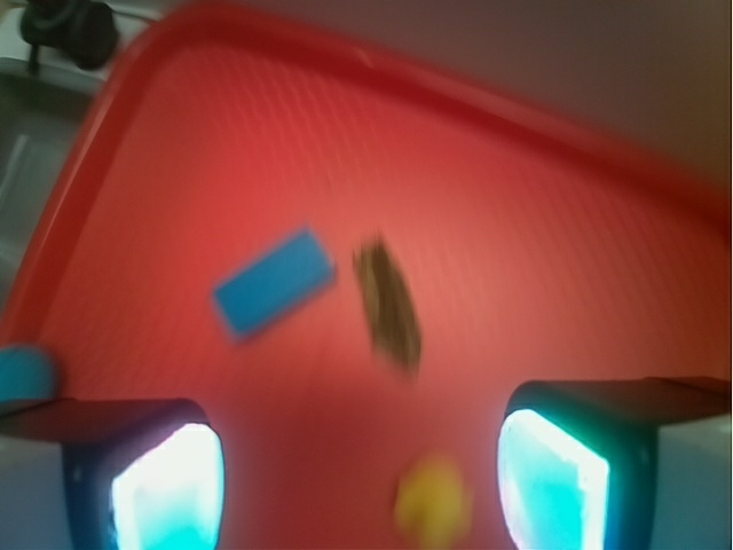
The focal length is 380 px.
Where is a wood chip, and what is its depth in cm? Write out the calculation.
Position in the image: (388, 303)
Endpoints: (370, 243), (406, 371)
Span in the image = √((406 - 370)² + (371 - 243)²) = 133 px
True span ≈ 6.8 cm
Depth = focal length · true span / span in the image = 380 · 6.8 / 133 = 19.4 cm
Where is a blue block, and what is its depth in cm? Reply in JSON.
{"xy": [276, 283], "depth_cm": 19.3}
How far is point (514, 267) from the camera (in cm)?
19.6
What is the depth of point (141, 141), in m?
0.210
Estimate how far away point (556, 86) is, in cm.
20.1
